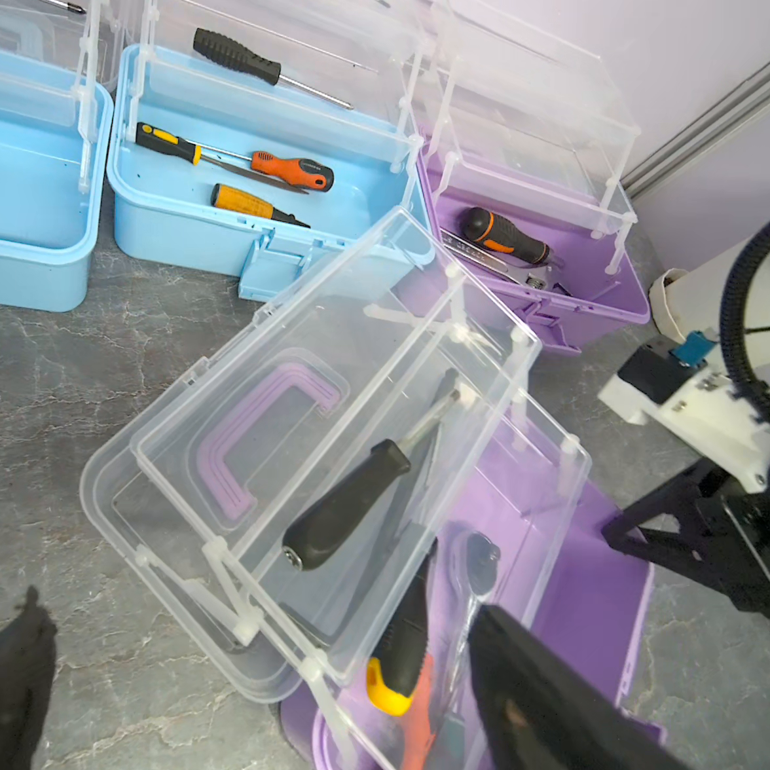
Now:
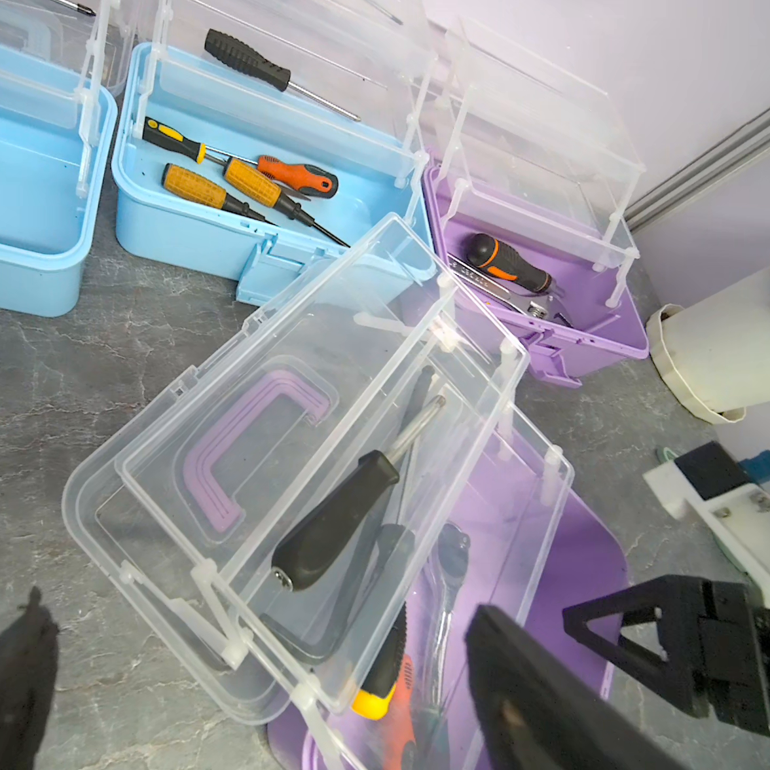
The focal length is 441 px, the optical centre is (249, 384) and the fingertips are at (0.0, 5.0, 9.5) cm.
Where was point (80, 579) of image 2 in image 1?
[90, 562]
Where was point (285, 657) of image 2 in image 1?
[295, 634]
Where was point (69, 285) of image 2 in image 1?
[77, 279]
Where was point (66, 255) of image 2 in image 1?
[73, 249]
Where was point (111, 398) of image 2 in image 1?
[112, 387]
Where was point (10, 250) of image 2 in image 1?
[20, 247]
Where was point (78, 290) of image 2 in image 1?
[86, 284]
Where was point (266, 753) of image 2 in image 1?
[277, 727]
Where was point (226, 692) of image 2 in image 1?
[237, 670]
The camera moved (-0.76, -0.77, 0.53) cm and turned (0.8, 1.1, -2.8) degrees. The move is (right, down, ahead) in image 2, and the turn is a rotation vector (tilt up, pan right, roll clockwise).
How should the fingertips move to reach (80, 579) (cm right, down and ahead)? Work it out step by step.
In image 1: (90, 562)
Lens distortion: small
Corrected for the turn = (90, 562) rotated by (-0.8, -1.1, 2.8) degrees = (71, 562)
Shift in y = 562 - 579 = -17 px
Pixels from centre = 562 - 384 = 178 px
Depth = (focal length * move down - pixels from centre * move ahead) / shift = (441 * (-0.77) - 178 * 0.53) / (-17) = (-339.57 - 94.34) / (-17) = -433.91 / (-17) = 25.5 cm
Right of the camera ≈ -9.8 cm
Down from the camera ≈ 10.6 cm
From the fingertips = (right, down, depth) - fingertips = (-9.8, 10.6, 25.5) - (0.0, 5.0, 9.5) = (-9.8, 5.6, 16.0) cm
Between the fingers? no
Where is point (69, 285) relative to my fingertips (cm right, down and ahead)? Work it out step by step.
In image 1: (77, 279)
Lens distortion: small
Corrected for the turn = (77, 279) rotated by (-0.8, -1.1, 2.8) degrees = (73, 276)
Shift in y = 276 - 285 = -9 px, too small to triangulate
Depth by eye ≈ 27.8 cm
Right of the camera ≈ -11.4 cm
Down from the camera ≈ -5.9 cm
From the fingertips = (right, down, depth) - fingertips = (-11.4, -5.9, 27.8) - (0.0, 5.0, 9.5) = (-11.4, -10.9, 18.3) cm
Between the fingers? no
